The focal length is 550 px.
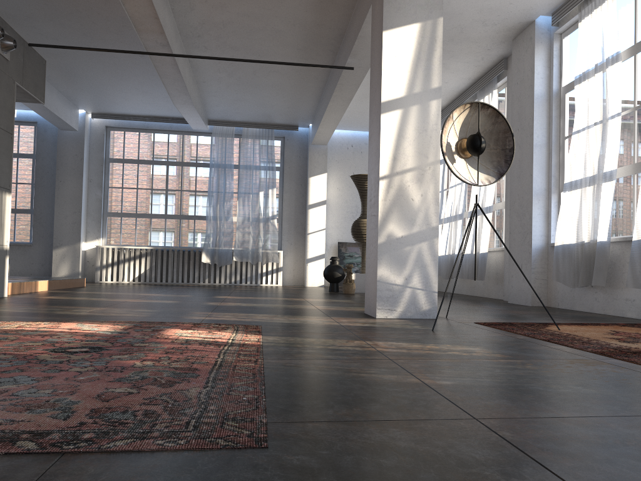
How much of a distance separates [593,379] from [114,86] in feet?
36.2

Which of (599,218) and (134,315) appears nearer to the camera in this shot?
(134,315)

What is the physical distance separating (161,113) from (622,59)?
10.0m

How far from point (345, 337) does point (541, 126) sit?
5.40m

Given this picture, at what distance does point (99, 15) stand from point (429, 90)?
17.6 feet

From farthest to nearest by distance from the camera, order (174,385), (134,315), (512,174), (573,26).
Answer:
1. (512,174)
2. (573,26)
3. (134,315)
4. (174,385)

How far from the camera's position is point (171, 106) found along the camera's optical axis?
12.3 m

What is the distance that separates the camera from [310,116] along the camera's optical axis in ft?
42.1

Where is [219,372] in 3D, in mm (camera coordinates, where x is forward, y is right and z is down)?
(2287, -514, 496)

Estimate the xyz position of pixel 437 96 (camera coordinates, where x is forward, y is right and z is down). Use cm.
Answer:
(528, 89, -149)

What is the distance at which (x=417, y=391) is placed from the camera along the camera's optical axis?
80.5 inches

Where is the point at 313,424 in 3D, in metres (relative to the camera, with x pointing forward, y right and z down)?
(1.58, -0.09, 0.49)

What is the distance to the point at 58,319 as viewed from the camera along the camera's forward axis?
4.31 meters

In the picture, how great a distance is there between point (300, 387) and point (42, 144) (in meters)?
13.4

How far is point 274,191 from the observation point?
1363 cm

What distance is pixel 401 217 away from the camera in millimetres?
5192

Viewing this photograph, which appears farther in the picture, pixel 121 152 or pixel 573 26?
pixel 121 152

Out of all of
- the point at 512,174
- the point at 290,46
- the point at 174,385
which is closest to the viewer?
the point at 174,385

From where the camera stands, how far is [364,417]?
1.67 metres

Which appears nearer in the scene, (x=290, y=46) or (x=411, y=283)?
(x=411, y=283)

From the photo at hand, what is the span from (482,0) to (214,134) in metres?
8.01

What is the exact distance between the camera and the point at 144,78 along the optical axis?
10.5 metres

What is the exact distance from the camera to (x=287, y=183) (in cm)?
1395
